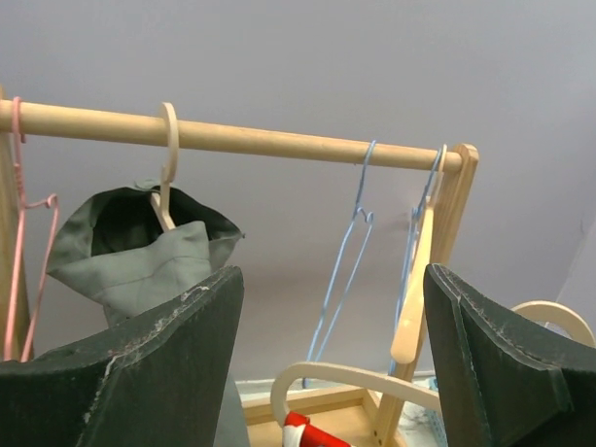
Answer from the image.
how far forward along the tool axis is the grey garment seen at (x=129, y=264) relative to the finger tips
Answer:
~14.5 cm
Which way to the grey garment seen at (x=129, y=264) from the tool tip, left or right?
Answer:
Left
